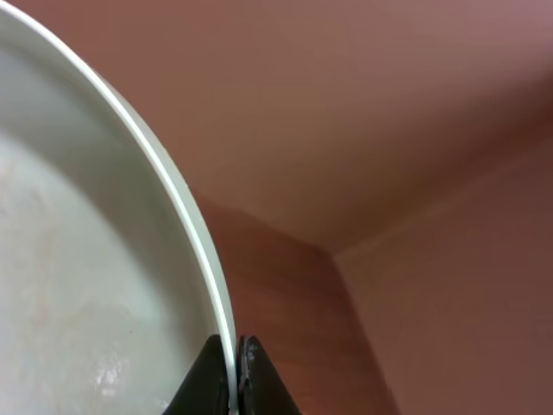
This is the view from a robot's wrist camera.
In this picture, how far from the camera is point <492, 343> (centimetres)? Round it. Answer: Estimated at 69 centimetres.
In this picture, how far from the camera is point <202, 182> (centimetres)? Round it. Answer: Estimated at 55 centimetres.
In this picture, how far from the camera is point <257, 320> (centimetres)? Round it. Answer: Estimated at 55 centimetres.
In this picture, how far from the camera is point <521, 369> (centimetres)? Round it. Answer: Estimated at 66 centimetres.
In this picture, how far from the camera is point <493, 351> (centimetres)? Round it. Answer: Estimated at 68 centimetres.
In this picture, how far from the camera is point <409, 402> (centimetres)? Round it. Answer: Estimated at 73 centimetres.
